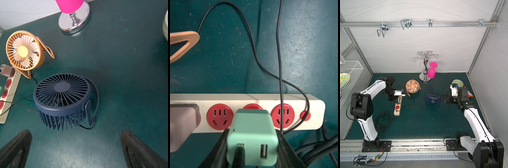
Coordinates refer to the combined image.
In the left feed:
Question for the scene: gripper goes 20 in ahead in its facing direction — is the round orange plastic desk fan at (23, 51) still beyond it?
no
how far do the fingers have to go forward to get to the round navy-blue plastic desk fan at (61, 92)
0.113 m ahead.
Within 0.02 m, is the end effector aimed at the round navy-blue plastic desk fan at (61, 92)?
no
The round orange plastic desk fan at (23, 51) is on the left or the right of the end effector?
The round orange plastic desk fan at (23, 51)? left.
